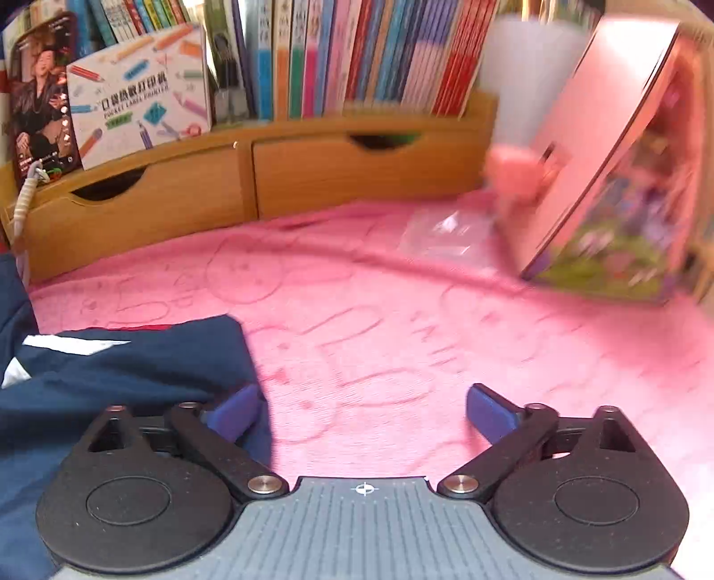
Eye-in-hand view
Which is farther away in this picture, point <562, 246> or point <290, 102>? Point <290, 102>.
Compute the depth of point <489, 55> in camera coordinates. Around 26.1 cm.
I'd like the distance from the camera to point <421, 162>. Around 28.2 cm.
Tell which is farther away: point <338, 411> or point <458, 299>. Point <458, 299>.
